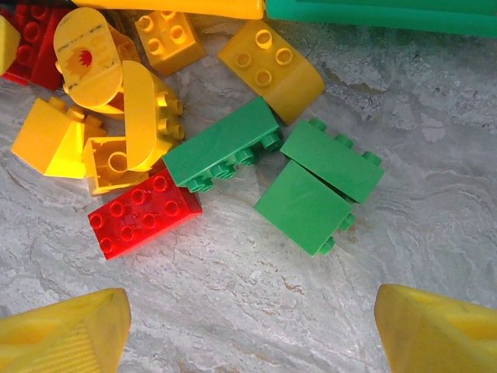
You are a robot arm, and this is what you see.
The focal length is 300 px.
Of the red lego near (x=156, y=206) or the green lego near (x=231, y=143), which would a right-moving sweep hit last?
the green lego

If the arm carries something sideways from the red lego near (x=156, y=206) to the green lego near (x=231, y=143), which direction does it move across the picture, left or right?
right

